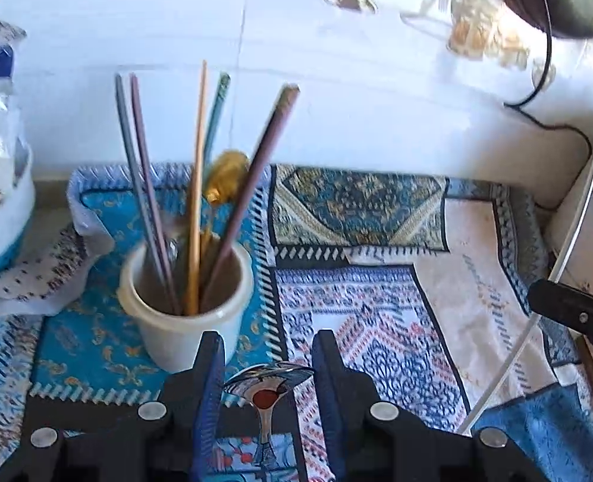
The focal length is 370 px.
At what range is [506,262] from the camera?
48.1cm

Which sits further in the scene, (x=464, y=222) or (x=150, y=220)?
(x=464, y=222)

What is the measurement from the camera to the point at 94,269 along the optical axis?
0.334 metres

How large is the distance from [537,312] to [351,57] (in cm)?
29.5

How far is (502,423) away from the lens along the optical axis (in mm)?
298

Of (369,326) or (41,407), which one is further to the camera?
(369,326)

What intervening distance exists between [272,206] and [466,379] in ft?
0.968

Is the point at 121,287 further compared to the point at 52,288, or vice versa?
the point at 52,288

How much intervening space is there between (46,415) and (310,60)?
408 millimetres

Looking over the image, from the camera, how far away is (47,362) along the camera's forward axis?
0.831ft

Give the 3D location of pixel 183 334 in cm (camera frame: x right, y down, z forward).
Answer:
(-7.2, 6.0, 22.1)

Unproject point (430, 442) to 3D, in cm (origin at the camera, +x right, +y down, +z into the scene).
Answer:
(3.0, 4.3, 6.7)

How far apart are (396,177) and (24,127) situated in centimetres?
45.4

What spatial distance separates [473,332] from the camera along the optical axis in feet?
1.235

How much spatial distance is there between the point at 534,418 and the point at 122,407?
0.410 metres

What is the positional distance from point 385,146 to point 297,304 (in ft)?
0.719

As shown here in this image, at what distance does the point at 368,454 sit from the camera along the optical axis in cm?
7.0

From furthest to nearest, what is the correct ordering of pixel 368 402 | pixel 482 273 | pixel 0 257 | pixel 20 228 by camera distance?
1. pixel 482 273
2. pixel 20 228
3. pixel 0 257
4. pixel 368 402

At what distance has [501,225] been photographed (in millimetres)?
487

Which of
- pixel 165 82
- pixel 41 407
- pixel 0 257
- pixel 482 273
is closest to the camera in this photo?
pixel 41 407

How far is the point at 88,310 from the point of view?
30.1 centimetres

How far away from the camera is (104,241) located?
290 mm

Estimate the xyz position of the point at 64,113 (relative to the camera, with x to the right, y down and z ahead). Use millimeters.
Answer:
(-246, -140, 318)
